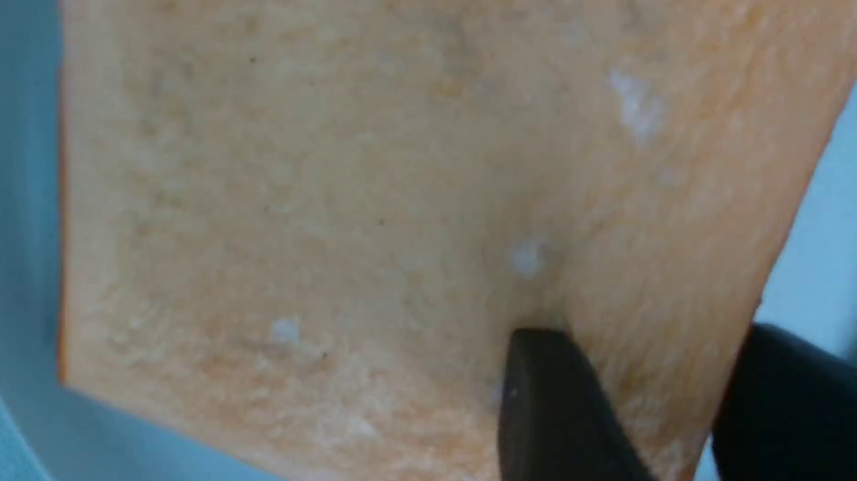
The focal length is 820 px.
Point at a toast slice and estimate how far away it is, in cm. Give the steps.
Location: (375, 120)
Edges: (62, 175), (812, 175)
Span in pixels = 812 - 62 = 750 px
True span ≈ 9.7 cm
Distance from the camera = focal length · true span / span in pixels = 820 · 9.7 / 750 = 10.6 cm
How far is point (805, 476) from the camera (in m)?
0.098
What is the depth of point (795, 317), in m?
0.149
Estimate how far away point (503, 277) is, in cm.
10.9
